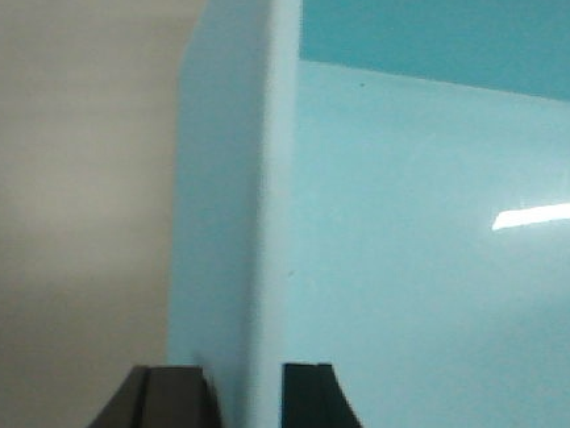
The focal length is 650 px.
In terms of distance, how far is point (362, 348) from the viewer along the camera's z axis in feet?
0.725

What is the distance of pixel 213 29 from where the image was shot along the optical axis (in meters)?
0.156

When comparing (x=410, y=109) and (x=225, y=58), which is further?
(x=410, y=109)

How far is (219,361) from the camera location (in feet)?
0.349

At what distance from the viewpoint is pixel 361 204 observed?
223 millimetres

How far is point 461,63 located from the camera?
22.8cm

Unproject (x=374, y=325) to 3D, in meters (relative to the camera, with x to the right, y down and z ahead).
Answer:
(0.030, 0.038, 0.222)

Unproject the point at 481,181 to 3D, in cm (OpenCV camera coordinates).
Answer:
(6.6, -1.1, 23.1)

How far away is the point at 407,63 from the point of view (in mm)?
229

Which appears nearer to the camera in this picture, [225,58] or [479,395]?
[225,58]

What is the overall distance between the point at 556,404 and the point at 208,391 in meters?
0.170

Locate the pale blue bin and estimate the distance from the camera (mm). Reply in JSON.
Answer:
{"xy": [448, 275], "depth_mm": 224}

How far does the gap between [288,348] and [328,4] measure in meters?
0.111

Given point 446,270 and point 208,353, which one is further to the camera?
point 446,270

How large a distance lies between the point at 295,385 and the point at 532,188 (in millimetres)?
166

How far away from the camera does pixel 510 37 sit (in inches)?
8.59

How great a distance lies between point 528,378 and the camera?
22.9 centimetres

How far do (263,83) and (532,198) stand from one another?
0.164 m
